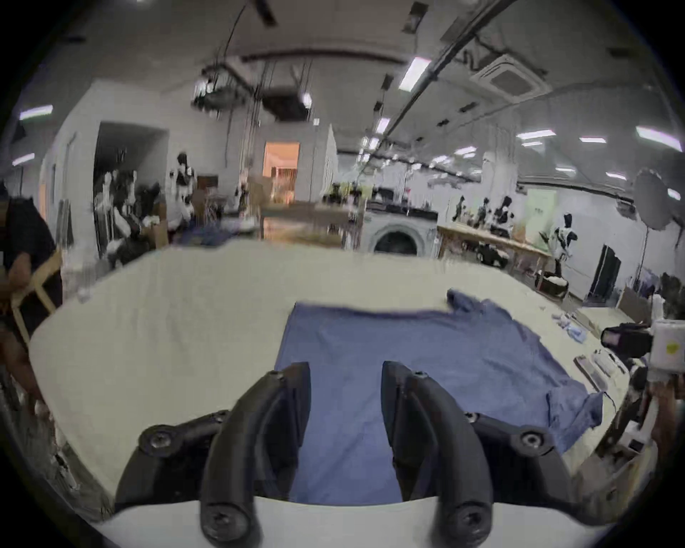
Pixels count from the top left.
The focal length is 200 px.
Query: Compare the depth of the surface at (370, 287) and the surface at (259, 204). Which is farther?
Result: The surface at (259, 204)
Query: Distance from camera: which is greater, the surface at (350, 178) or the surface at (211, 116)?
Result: The surface at (350, 178)
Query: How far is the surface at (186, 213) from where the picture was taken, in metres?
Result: 2.71 meters
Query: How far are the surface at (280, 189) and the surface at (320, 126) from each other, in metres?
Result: 4.98 meters
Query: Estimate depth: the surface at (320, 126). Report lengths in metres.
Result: 5.08 meters
